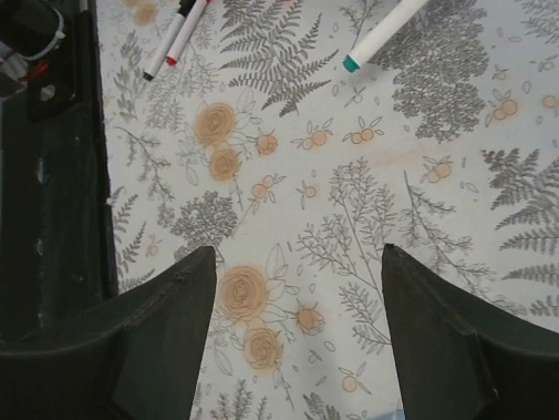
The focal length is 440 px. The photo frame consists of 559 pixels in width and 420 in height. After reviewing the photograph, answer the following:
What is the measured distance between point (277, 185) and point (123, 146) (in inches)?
6.60

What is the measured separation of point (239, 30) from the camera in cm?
39.3

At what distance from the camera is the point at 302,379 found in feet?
0.923

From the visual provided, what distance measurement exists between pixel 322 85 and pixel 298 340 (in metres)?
0.192

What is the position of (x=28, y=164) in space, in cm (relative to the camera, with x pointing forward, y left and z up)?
(45.8, 25.9, 4.7)

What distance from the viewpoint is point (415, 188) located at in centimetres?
28.6

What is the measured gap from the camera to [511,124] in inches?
10.72

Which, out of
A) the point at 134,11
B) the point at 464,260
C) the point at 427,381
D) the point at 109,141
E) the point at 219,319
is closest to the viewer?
the point at 427,381

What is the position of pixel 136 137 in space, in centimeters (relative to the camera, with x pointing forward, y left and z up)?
(40.5, 13.1, 6.6)

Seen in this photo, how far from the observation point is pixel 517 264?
249mm

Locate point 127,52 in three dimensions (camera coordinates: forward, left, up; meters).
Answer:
(0.446, 0.154, 0.160)

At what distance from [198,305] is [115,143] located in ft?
1.068

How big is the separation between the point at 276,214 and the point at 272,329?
82 mm

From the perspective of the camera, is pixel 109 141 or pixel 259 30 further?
pixel 109 141

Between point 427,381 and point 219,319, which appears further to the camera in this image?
point 219,319

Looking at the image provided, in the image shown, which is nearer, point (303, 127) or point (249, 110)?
point (303, 127)

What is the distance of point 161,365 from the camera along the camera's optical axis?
0.097 meters

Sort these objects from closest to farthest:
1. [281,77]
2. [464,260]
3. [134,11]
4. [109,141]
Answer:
1. [464,260]
2. [281,77]
3. [109,141]
4. [134,11]

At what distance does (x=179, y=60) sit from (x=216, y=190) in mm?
146

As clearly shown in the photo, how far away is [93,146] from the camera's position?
432 millimetres

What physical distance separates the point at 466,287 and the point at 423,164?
8.5cm

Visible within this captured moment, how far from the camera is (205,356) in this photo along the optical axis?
0.314 m

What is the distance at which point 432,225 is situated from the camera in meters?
0.275
